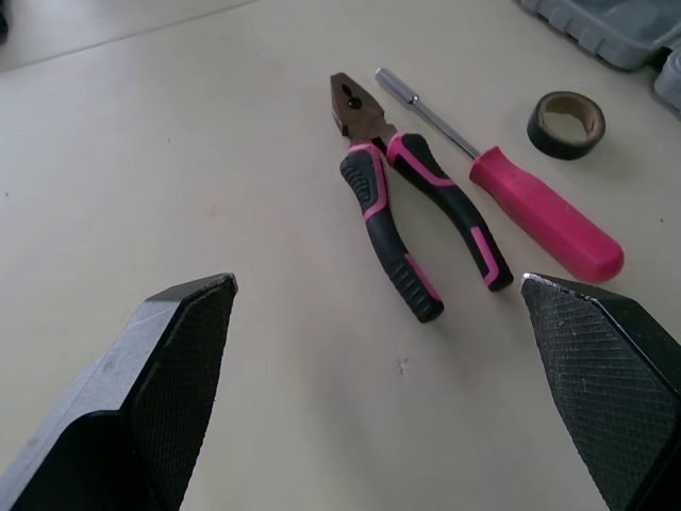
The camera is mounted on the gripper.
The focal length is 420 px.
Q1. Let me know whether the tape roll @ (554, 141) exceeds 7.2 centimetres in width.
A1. no

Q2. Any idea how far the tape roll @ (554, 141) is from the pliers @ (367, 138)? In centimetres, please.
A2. about 10.6 centimetres

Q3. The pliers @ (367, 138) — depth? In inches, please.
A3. about 9.2 inches

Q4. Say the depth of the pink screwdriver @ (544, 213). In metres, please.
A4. about 0.206 metres

